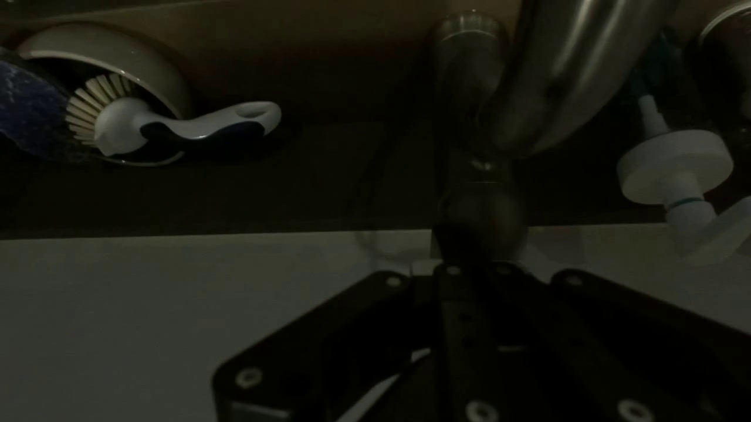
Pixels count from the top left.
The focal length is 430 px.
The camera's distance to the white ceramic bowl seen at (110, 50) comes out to 304 mm.
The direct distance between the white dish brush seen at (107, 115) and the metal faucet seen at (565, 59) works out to 329 mm.
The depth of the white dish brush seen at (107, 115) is 320 mm.
